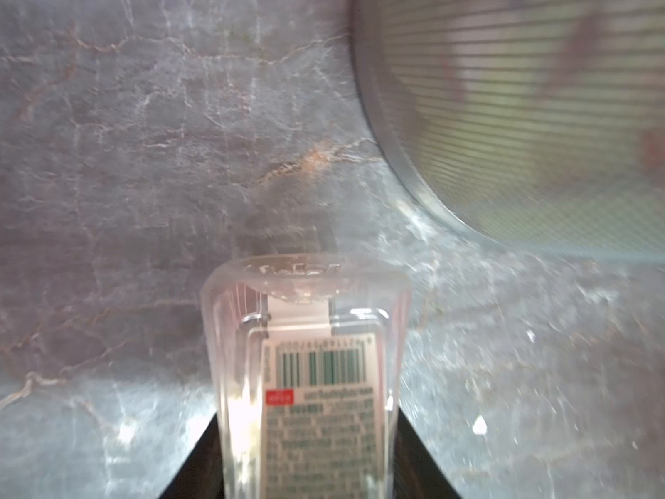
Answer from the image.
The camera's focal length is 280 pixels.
What's the camera depth reading for the surface at (x=423, y=37)? Round it.
Depth: 0.11 meters.
Need depth of the surface at (x=201, y=116) from the camera. Round it.
Roughly 0.13 meters.
The surface at (x=524, y=58) — depth? Round it.
Looks like 0.08 meters.
Kindly provide the distance between the surface at (x=201, y=116) and the surface at (x=423, y=37). Round it.
Best guess: 0.10 meters.
Determine the distance from the surface at (x=195, y=339) to the surface at (x=587, y=204). Round it.
Roughly 0.15 meters.
Would you say the surface at (x=213, y=130) is behind the surface at (x=587, y=204), depth-wise, from the camera's view?
Yep.
